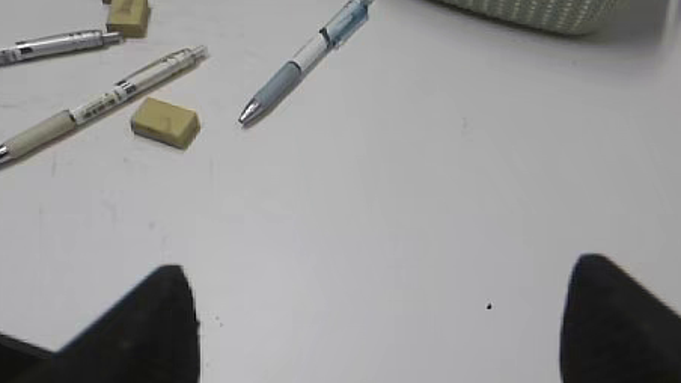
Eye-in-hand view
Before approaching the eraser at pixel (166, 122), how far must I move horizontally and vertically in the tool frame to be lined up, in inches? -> left: 4.7 / down: 3.2
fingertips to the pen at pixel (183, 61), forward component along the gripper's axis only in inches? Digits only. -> 13.8
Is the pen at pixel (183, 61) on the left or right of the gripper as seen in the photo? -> left
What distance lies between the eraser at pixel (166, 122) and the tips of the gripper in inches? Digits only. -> 13.1
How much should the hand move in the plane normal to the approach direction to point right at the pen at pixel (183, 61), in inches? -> left: 4.7 / down: 2.4
